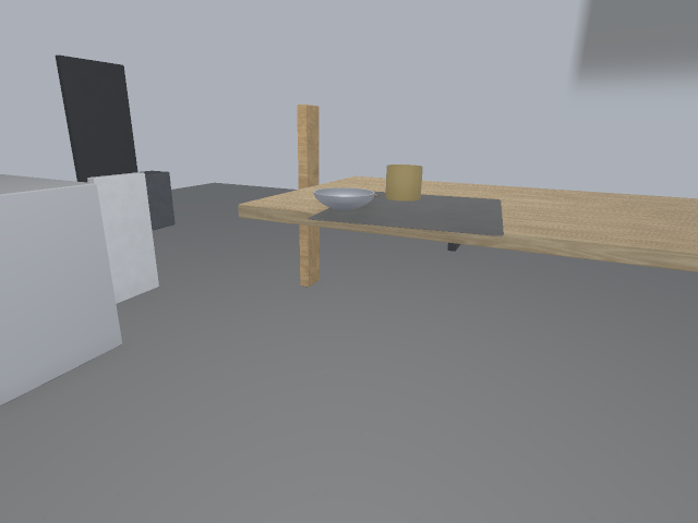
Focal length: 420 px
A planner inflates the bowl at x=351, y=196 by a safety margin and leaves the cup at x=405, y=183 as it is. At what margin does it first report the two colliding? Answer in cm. Approximately 10.0 cm.
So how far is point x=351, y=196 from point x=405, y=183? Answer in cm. Approximately 20.6 cm.
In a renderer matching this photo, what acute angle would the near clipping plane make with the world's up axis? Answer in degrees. Approximately 18 deg.
